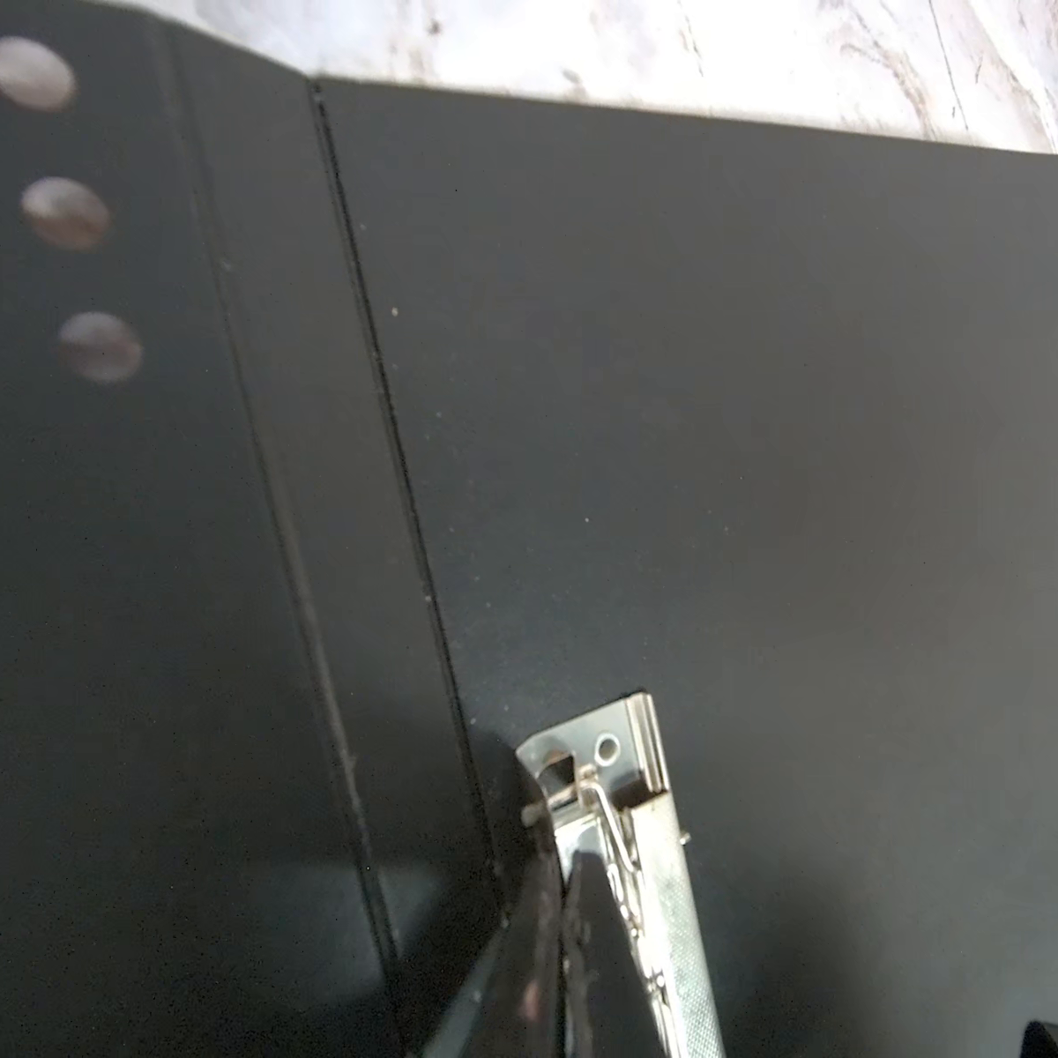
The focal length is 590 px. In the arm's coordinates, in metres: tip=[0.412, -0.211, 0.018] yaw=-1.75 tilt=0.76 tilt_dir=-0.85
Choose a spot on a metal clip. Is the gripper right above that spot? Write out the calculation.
Metal clip: at (639, 824)
Where the gripper would land: (543, 881)
Error right in the picture ≈ 0.019 m
Error up in the picture ≈ 0.006 m
Picture right, in the arm's axes = (cos(yaw), sin(yaw)) = (cos(-1.75), sin(-1.75)) = (-0.178, -0.984)
Picture up, in the arm's axes = (-sin(yaw), cos(yaw)) = (0.984, -0.178)
Move = error right × picture right + error up × picture up = 0.019 × (-0.178, -0.984) + 0.006 × (0.984, -0.178) = (0.003, -0.020) m
New position = tip + move = (0.412, -0.211) + (0.003, -0.020) = (0.415, -0.231) m
Length of the move = √(0.003² + (-0.020)²) = 0.02022 m
Lined up (within 0.02 m)? 0.02022 ≥ 0.02, so no
